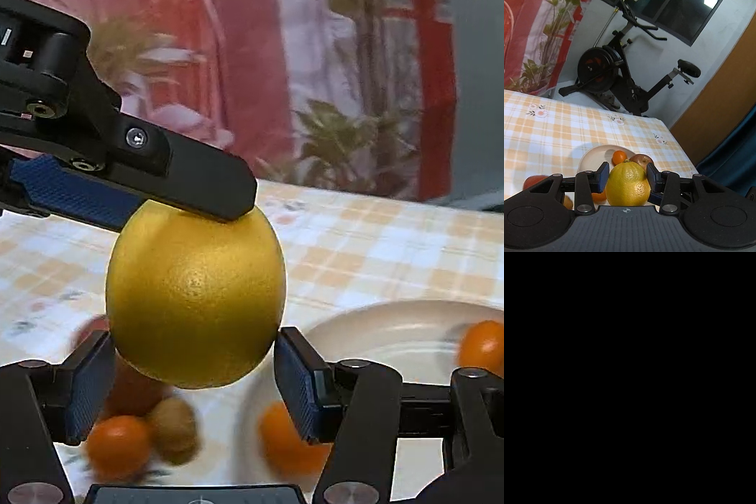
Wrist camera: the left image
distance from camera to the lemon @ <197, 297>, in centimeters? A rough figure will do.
13 centimeters
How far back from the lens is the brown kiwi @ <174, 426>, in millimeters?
257 millimeters
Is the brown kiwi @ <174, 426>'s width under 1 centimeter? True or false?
false
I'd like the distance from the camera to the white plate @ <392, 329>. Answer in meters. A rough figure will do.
0.30 meters
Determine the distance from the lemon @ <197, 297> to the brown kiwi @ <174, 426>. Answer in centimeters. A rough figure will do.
16 centimeters
